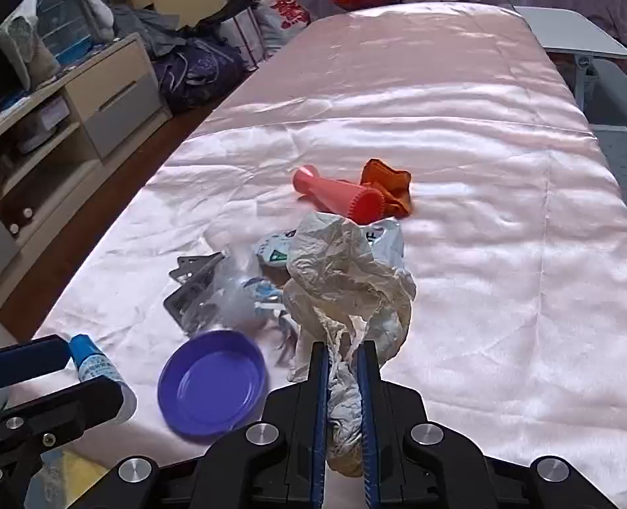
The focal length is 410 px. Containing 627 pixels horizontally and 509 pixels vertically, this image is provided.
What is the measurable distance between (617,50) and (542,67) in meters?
0.694

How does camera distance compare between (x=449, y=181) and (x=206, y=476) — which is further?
(x=449, y=181)

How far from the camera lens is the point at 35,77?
1.250m

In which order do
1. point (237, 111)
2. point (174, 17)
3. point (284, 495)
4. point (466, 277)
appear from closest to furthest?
point (284, 495) < point (466, 277) < point (237, 111) < point (174, 17)

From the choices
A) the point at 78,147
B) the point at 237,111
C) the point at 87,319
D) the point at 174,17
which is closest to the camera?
the point at 87,319

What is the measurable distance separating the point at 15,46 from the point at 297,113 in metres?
1.452

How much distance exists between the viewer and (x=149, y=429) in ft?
0.783

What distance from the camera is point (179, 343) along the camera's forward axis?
29.0 centimetres

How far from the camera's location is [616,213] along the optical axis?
269 millimetres

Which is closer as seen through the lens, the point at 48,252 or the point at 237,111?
the point at 237,111

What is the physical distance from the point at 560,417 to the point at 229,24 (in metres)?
2.236

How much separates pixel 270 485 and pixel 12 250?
1475 millimetres

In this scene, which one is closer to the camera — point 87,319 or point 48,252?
point 87,319

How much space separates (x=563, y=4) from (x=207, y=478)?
2537 millimetres

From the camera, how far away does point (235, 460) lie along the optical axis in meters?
0.074

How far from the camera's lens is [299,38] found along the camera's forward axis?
2.766ft

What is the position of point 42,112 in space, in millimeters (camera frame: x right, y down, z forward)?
(-1014, -523, 1210)

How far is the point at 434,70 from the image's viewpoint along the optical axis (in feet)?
1.765

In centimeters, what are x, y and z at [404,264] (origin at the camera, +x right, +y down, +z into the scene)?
(6.6, 0.7, 29.3)

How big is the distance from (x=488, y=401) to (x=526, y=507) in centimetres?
15.5

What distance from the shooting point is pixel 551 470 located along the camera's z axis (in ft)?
0.207

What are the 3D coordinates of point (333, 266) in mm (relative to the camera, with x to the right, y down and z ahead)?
(7, 5, 152)

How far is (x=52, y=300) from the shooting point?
3.476 feet
